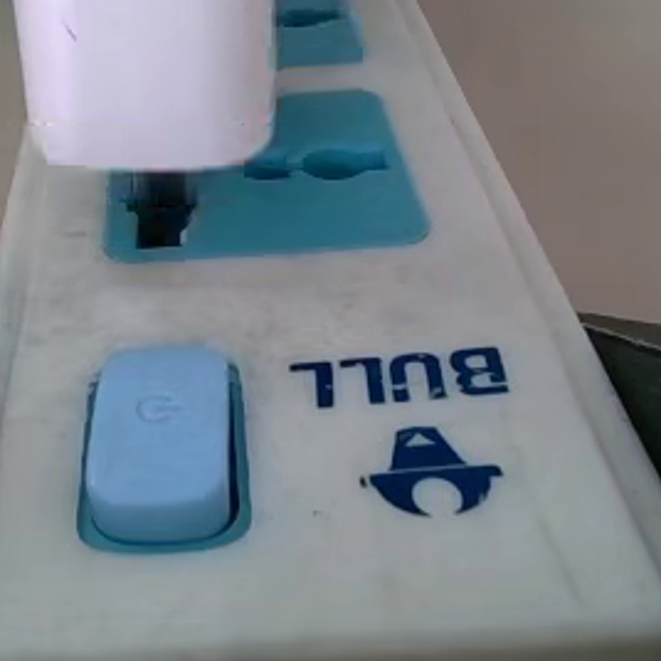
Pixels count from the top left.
Facing the camera, which way do I nudge the white power strip so it gets nearer the light-blue switch, my left or right?
right
Tap the white power strip on its side nearest the light-blue switch. Does it scoot left or right as the camera sees it?
right
